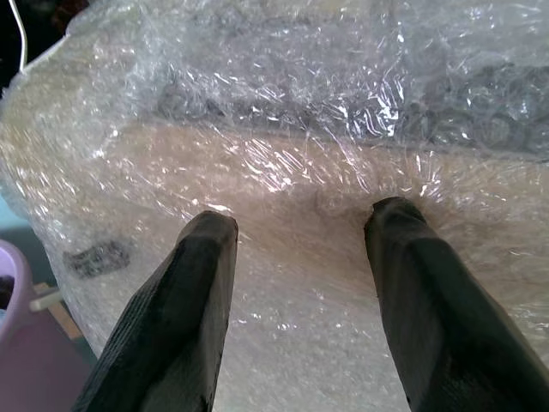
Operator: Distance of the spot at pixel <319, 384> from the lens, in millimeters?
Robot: It's roughly 164 mm from the lens.
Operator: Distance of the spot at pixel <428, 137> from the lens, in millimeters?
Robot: It's roughly 91 mm from the lens.
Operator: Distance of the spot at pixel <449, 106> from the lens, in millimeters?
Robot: It's roughly 90 mm from the lens.
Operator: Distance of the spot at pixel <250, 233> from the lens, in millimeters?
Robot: It's roughly 122 mm from the lens.
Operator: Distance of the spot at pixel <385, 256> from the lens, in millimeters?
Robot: It's roughly 83 mm from the lens.
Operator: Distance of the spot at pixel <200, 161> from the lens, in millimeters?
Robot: It's roughly 122 mm from the lens.
